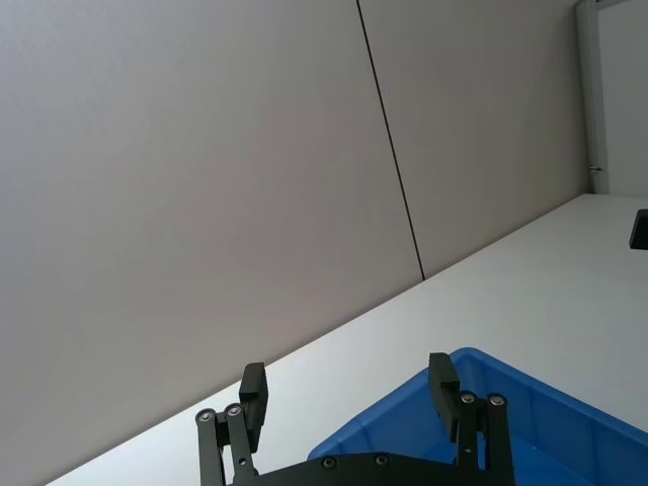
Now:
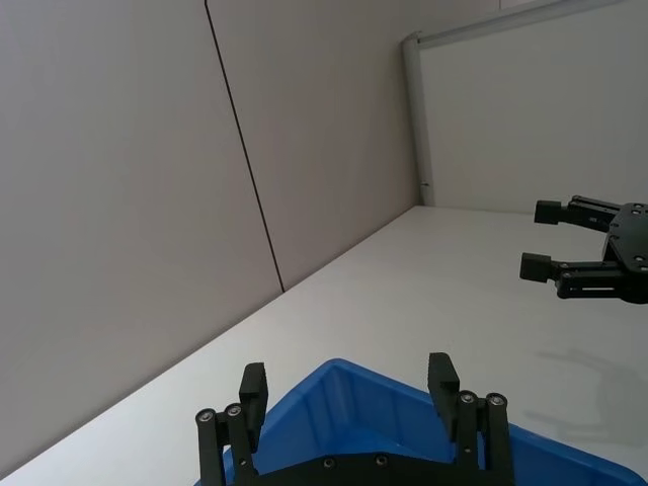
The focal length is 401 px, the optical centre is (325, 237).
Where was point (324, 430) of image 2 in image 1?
hidden
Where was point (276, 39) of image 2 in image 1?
[425, 25]
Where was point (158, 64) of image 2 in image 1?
[313, 63]
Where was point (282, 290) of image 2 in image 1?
[423, 277]
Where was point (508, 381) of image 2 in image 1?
out of view
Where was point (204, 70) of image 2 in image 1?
[353, 64]
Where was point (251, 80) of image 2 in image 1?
[398, 69]
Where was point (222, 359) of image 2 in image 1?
[361, 336]
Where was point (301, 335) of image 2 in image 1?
[438, 322]
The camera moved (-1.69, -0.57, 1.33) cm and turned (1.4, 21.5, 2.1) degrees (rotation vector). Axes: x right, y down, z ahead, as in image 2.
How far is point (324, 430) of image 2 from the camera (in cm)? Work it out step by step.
Same point in image 1: hidden, so can't triangulate
Depth by eye ≈ 36.4 cm
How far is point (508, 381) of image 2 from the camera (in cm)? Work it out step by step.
Same point in image 1: out of view, so can't triangulate
Depth by eye ≈ 40.4 cm
